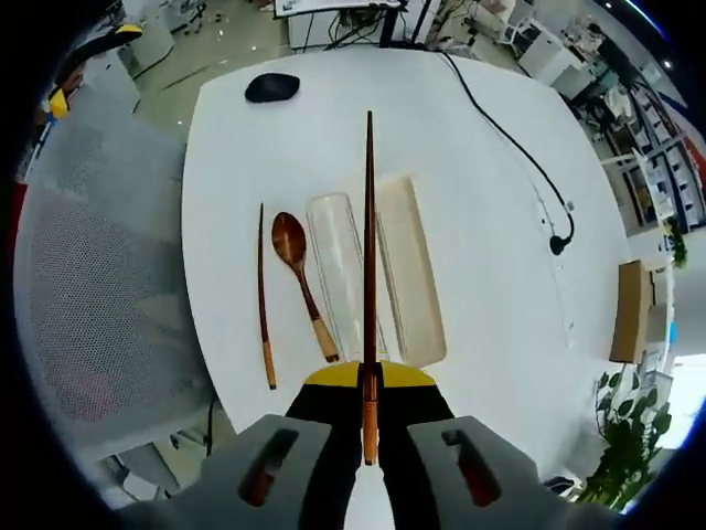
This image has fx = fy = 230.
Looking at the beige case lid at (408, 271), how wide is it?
Approx. 5.8 cm.

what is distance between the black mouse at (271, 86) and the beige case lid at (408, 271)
Approx. 37.5 cm.

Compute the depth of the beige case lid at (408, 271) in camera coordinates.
Approx. 28.0 cm.

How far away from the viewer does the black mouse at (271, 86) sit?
Approx. 29.7 cm.

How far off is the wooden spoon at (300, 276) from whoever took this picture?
Approx. 26.7 cm.

